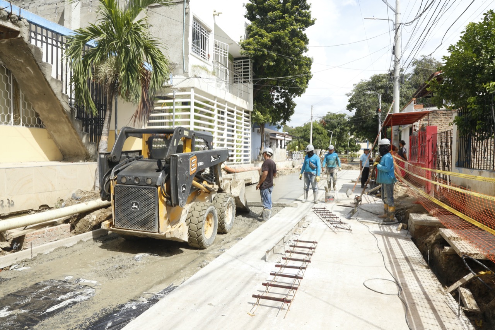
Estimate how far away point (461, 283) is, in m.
4.16
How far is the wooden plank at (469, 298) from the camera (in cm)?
376.2
